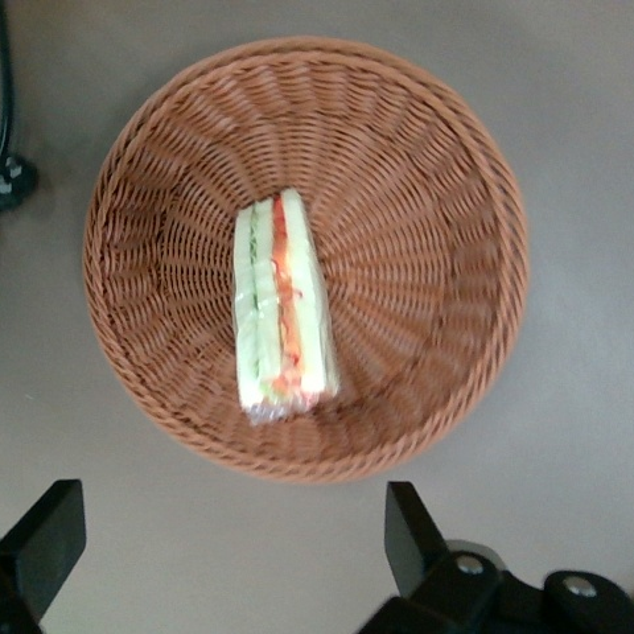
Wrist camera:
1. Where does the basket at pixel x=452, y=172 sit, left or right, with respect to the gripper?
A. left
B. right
B
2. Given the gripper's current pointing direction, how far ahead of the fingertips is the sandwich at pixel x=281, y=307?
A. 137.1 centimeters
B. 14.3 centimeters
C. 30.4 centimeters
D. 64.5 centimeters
B
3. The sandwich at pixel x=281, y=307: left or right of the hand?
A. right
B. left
A
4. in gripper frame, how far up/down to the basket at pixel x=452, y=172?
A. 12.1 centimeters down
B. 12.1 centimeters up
B
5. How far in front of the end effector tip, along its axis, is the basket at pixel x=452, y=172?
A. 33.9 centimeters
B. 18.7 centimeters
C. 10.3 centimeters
B
